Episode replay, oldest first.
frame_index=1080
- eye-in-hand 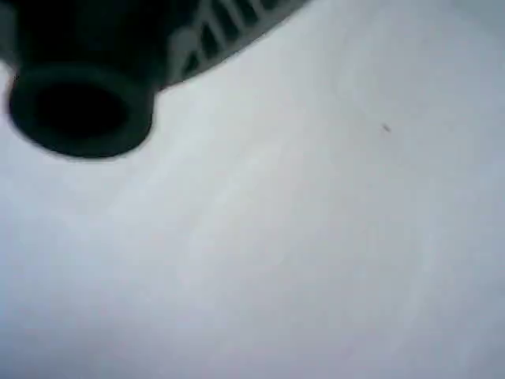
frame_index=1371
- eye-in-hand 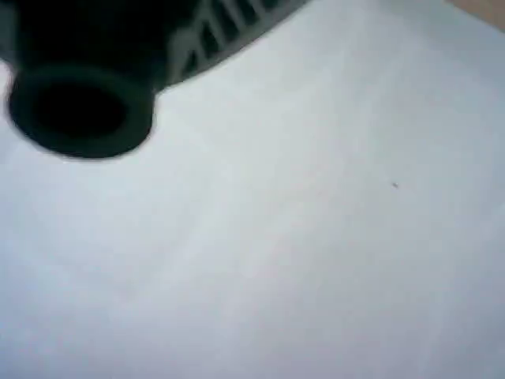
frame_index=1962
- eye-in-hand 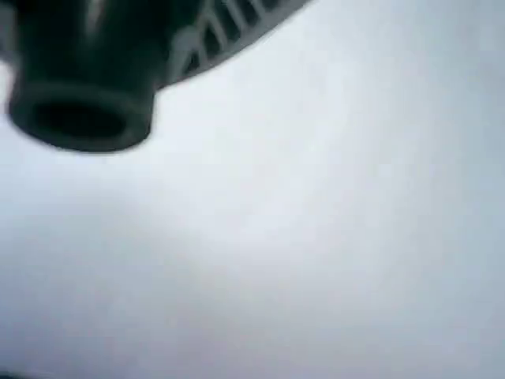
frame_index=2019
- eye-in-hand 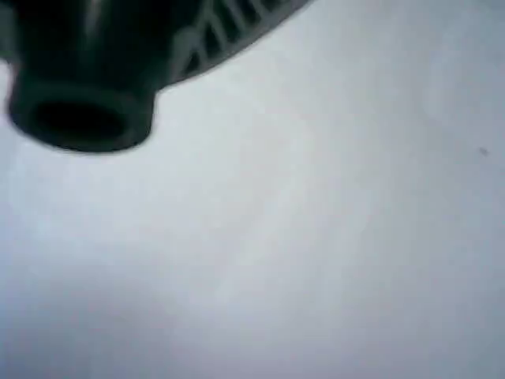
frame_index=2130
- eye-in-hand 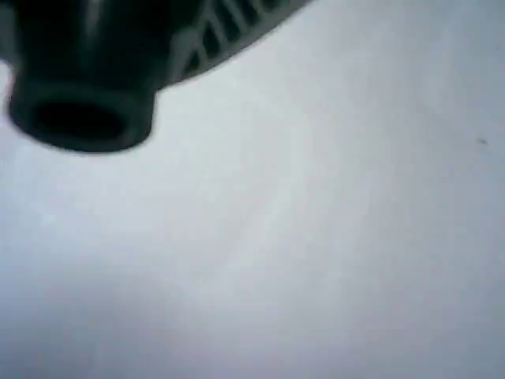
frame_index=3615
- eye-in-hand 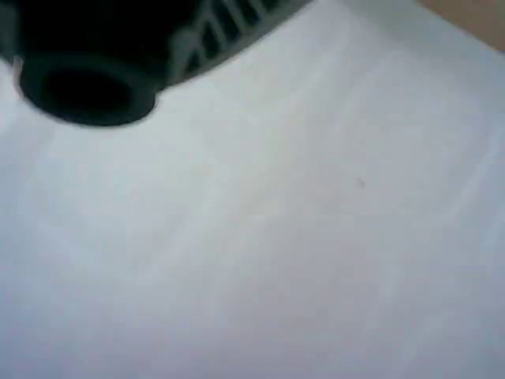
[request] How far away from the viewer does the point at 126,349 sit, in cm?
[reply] 28.3 cm
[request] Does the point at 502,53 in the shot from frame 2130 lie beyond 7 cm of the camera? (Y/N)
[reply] Y
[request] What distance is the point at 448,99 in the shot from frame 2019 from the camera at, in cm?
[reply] 16.8 cm
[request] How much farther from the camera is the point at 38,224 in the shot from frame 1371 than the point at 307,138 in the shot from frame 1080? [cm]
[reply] 3.7 cm
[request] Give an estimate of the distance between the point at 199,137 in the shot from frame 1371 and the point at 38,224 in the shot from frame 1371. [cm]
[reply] 12.4 cm
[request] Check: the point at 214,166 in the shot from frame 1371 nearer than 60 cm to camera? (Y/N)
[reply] Y
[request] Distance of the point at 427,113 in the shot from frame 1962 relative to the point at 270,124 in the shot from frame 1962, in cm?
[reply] 6.9 cm
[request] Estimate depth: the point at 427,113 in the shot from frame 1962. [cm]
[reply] 15.9 cm
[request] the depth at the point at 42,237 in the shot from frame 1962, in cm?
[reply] 18.8 cm
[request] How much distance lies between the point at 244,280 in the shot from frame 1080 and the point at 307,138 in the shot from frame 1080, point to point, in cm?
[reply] 10.1 cm
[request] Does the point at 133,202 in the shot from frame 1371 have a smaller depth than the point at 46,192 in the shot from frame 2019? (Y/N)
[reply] N
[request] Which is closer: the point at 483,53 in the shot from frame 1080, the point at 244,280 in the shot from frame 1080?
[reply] the point at 483,53 in the shot from frame 1080
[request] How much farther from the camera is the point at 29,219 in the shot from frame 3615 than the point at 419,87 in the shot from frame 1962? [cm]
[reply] 11.3 cm
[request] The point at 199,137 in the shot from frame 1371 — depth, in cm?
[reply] 22.7 cm
